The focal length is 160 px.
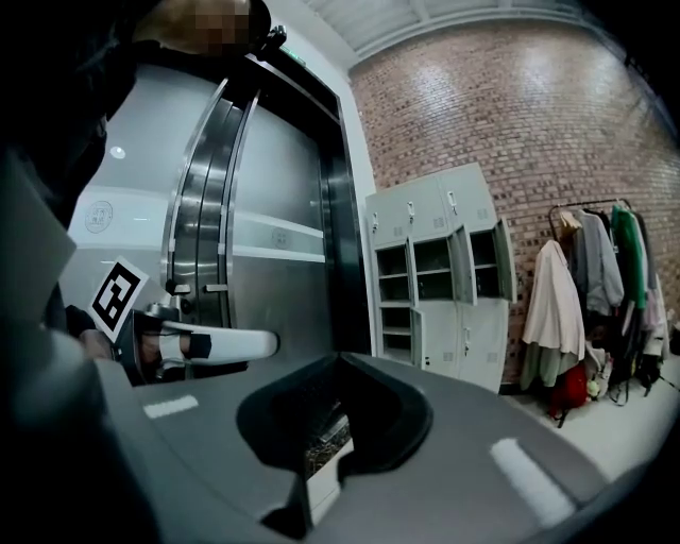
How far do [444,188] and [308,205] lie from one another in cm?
96.1

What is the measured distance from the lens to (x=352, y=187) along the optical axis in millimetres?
1176

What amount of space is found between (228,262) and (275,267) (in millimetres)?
294

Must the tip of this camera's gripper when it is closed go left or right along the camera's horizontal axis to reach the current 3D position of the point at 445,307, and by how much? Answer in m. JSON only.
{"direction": "right", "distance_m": 0.682}

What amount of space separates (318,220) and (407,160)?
47.85 inches

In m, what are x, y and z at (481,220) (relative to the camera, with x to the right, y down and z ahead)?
(0.869, -0.314, 0.782)

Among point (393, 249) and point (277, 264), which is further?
point (393, 249)

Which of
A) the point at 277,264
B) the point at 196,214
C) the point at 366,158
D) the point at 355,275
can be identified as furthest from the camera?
the point at 366,158

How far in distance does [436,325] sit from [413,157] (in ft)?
5.337

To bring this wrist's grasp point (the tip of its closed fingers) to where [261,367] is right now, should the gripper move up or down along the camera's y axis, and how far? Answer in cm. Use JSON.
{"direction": "down", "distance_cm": 43.0}

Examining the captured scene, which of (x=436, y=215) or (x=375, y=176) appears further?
(x=375, y=176)

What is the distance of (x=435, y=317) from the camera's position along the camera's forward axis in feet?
3.146

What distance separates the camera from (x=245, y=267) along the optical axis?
0.715 meters

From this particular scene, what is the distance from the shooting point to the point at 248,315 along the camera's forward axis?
689mm

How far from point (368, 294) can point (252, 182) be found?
106.1 centimetres

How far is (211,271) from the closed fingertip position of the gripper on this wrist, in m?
0.706

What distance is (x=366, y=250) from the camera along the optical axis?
1230 mm

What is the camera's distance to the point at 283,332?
0.826 m

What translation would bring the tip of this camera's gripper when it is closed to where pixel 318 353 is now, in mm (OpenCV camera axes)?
(-148, 497, 892)

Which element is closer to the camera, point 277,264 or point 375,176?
point 277,264

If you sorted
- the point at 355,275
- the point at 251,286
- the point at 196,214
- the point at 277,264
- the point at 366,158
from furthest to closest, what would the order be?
the point at 366,158, the point at 355,275, the point at 277,264, the point at 251,286, the point at 196,214

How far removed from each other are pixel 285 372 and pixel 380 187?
1.875 meters

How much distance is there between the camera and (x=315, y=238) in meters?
1.113

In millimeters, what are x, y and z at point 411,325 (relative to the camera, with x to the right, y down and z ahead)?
(494, 384, 1044)

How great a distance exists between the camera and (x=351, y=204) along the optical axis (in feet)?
3.769

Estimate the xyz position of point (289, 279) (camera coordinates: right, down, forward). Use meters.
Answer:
(-0.302, 0.052, 0.907)

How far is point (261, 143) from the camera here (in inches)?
32.01
